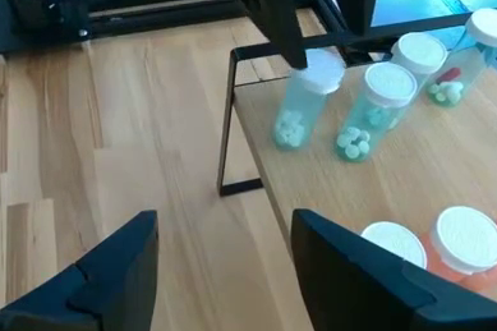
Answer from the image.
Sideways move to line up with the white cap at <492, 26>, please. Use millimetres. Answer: That's 168 millimetres to the right.
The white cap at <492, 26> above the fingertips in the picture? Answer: Yes.
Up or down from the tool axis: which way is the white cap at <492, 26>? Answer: You'd move up.
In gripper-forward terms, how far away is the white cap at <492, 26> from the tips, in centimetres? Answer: I'd say 16.1 centimetres.
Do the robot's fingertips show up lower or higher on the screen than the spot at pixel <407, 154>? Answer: The robot's fingertips are lower in the photo.
